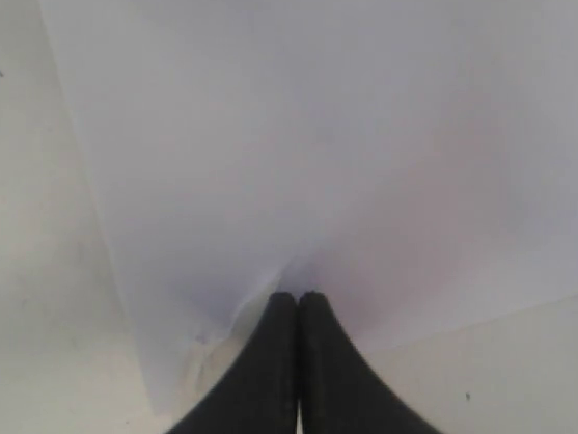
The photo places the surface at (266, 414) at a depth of 7.2 centimeters.
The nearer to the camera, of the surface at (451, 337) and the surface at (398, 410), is the surface at (398, 410).
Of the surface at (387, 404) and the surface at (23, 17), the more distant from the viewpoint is the surface at (23, 17).
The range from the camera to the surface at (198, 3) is 10.8 centimeters.
